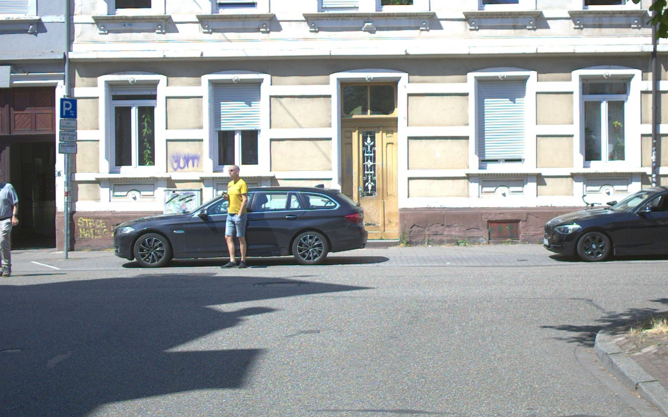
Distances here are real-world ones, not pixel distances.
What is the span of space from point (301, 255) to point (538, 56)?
800cm

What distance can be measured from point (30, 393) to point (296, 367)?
2199 millimetres

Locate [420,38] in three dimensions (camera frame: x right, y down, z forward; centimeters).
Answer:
(195, -382, 2769)

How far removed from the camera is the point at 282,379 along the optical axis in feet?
31.0

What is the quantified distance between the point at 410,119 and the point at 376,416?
19.9 meters

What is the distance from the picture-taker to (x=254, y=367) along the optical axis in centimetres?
1028

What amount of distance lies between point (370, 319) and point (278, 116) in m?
14.7

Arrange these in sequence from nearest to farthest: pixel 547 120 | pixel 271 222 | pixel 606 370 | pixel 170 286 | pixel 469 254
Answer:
pixel 606 370, pixel 170 286, pixel 271 222, pixel 469 254, pixel 547 120

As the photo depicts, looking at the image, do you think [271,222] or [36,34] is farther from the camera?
[36,34]

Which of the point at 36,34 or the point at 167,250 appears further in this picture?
the point at 36,34

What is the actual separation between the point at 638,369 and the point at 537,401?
3.88ft

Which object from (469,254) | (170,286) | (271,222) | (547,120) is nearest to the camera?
(170,286)

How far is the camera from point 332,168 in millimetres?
27830

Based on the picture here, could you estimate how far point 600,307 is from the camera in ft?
48.4

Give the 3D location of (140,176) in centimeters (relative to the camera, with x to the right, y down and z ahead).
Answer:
(-439, -72, 2786)

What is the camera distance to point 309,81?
91.3 feet

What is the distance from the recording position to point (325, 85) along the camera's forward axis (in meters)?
27.8

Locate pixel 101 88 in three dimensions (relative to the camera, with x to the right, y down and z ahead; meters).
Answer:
(-5.27, -2.71, 27.91)

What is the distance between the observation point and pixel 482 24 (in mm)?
27660

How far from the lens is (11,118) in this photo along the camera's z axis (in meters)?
28.2

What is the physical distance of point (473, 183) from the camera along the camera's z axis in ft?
91.0

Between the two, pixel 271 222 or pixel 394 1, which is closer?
pixel 271 222

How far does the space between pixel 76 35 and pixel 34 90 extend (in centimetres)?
162
